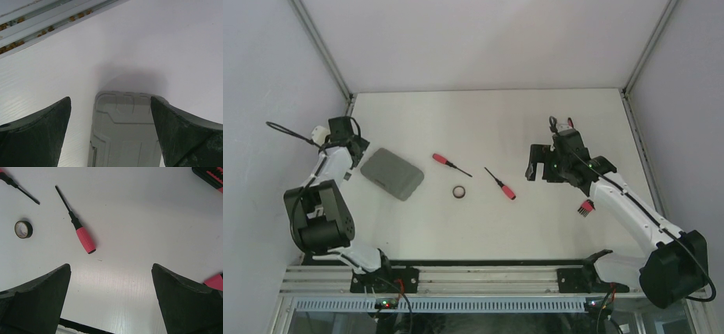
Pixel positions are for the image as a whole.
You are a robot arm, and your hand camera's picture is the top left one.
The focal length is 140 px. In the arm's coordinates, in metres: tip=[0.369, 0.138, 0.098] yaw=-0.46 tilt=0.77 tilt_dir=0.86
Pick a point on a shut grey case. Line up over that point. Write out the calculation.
Shut grey case: at (125, 139)
Going straight down, the gripper lands at: (99, 88)
Error right in the image: about 0.031 m
Error up in the image: about -0.072 m
Image right, in the arm's axes = (cos(yaw), sin(yaw)) = (cos(-0.46), sin(-0.46)) = (0.896, -0.444)
Image up, in the arm's axes = (-sin(yaw), cos(yaw)) = (0.444, 0.896)
Move = error right * image right + error up * image up = 0.031 * (0.896, -0.444) + (-0.072) * (0.444, 0.896) = (-0.004, -0.078) m
Goal = tip + move = (0.369, 0.138) + (-0.004, -0.078) = (0.365, 0.060) m
Distance to move = sqrt((-0.004)^2 + (-0.078)^2) = 0.078 m
Lined up already (within 0.02 m)? 0.078 >= 0.02, so no
